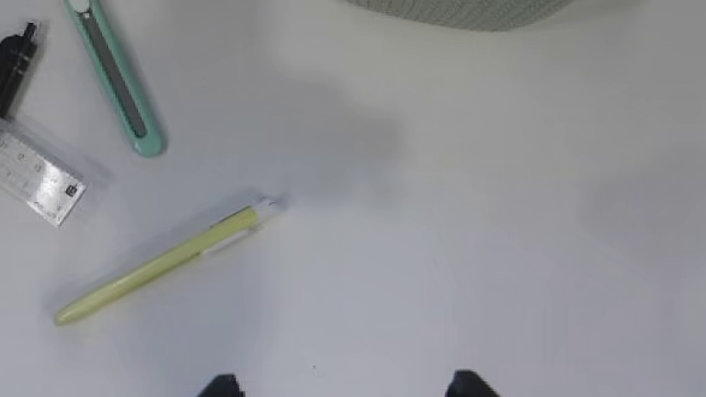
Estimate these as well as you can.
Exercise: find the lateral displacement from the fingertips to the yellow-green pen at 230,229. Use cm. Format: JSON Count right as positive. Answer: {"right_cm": -5}
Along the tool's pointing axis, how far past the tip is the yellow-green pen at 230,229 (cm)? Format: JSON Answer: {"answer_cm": 19}
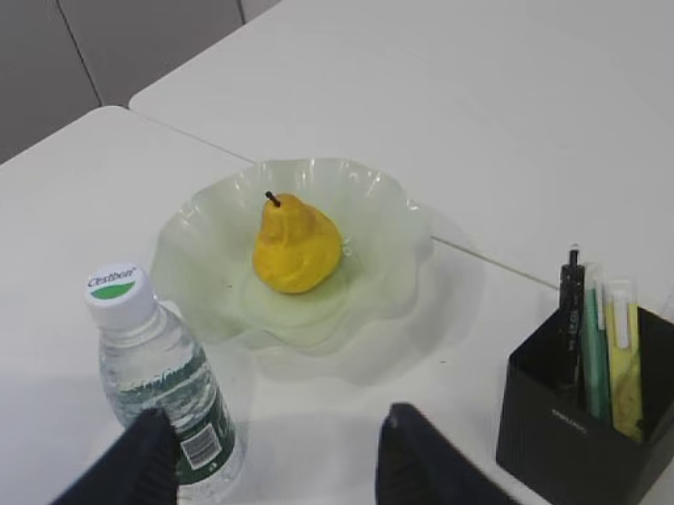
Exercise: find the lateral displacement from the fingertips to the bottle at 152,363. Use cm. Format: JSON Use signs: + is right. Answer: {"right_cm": -6}
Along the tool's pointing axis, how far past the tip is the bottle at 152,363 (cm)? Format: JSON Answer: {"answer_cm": 19}
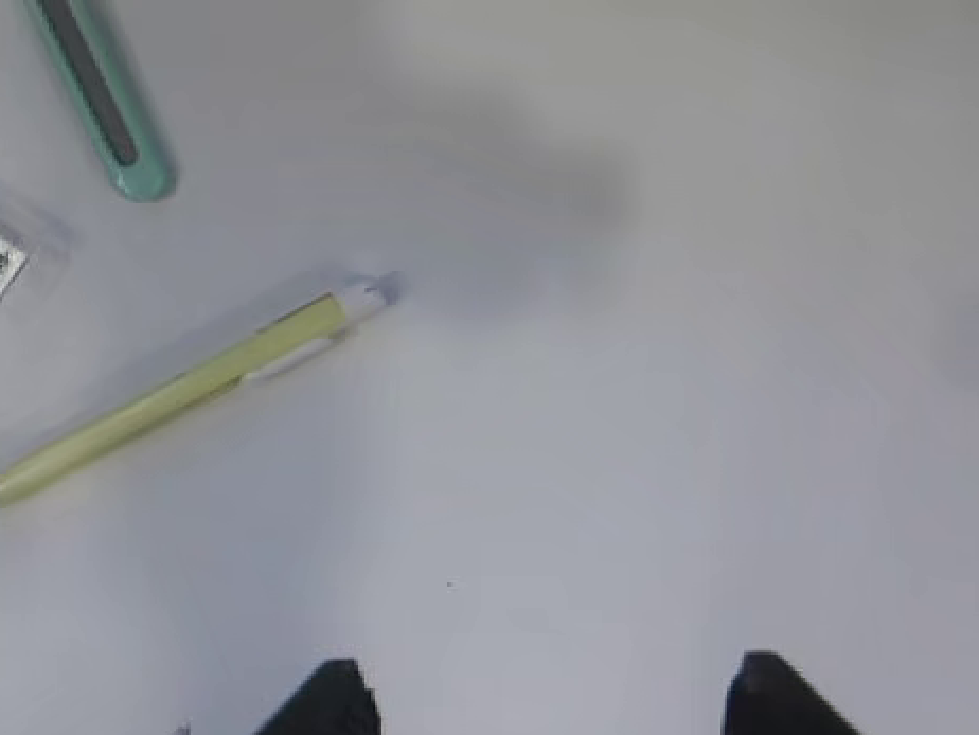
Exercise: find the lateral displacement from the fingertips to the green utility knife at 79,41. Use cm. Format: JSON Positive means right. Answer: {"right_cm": -12}
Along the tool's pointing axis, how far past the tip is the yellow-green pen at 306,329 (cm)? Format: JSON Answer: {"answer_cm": 19}
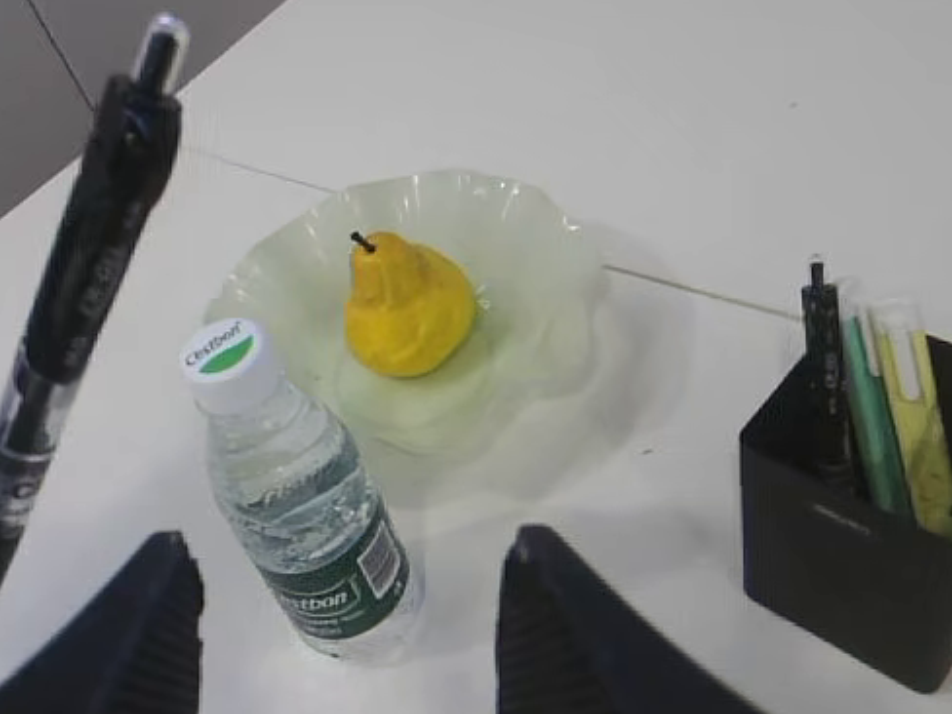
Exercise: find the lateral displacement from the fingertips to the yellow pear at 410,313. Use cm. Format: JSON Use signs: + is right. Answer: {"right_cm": 4}
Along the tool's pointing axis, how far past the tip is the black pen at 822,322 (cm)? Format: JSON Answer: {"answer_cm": 20}
